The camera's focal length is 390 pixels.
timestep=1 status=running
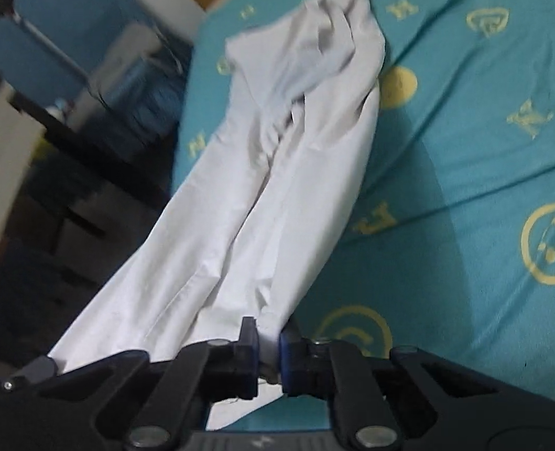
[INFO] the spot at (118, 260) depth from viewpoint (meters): 1.412
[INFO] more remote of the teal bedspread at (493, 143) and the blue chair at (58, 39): blue chair
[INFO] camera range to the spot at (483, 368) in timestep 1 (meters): 0.256
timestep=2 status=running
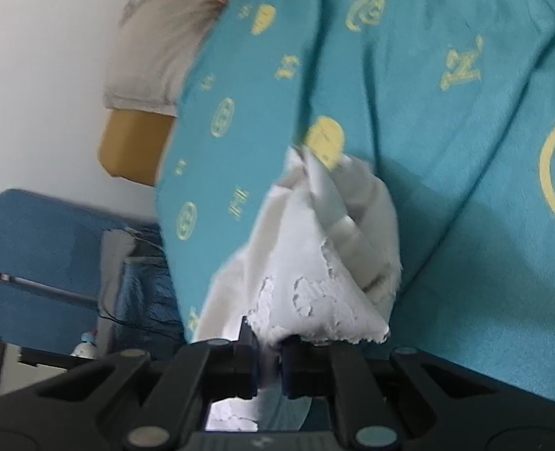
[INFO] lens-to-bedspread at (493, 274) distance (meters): 0.199
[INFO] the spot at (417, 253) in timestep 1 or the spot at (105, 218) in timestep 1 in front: spot at (417, 253) in timestep 1
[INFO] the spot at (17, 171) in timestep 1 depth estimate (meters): 0.703
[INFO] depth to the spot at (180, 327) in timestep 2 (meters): 1.166
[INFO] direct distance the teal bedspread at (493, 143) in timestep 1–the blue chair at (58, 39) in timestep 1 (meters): 1.495
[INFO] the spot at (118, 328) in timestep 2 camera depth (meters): 1.071
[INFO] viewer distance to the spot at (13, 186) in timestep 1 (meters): 0.686
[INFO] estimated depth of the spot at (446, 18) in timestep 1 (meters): 0.465
